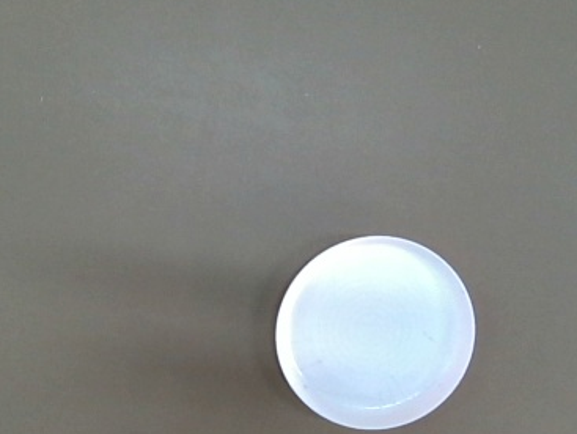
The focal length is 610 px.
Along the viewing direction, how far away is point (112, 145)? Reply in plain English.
That's 55.9 cm.

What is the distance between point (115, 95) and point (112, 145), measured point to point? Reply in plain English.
I'd say 4.6 cm.

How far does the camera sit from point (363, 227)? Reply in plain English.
That's 57.8 cm.

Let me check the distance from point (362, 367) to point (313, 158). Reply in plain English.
approx 20.3 cm

